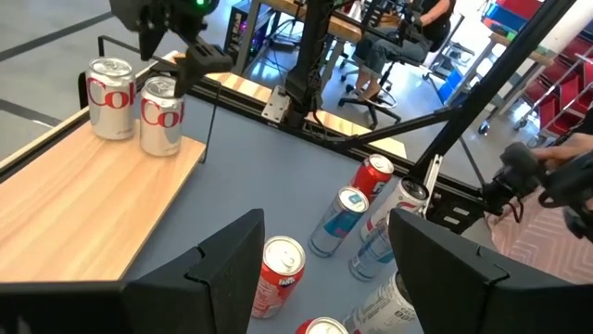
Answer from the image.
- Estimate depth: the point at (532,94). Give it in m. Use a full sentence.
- Seen from the camera, the point at (532,94) lies at a depth of 4.051 metres.
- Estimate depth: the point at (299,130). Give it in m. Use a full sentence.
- Seen from the camera, the point at (299,130) lies at a depth of 0.805 metres.
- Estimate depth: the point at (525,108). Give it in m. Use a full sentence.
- Seen from the camera, the point at (525,108) lies at a depth of 4.285 metres.
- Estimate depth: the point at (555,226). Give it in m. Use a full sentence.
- Seen from the camera, the point at (555,226) lies at a depth of 2.170 metres.
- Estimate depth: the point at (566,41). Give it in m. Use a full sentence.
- Seen from the camera, the point at (566,41) lies at a depth of 3.309 metres.
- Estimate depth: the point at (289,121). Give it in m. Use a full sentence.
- Seen from the camera, the point at (289,121) lies at a depth of 0.786 metres.
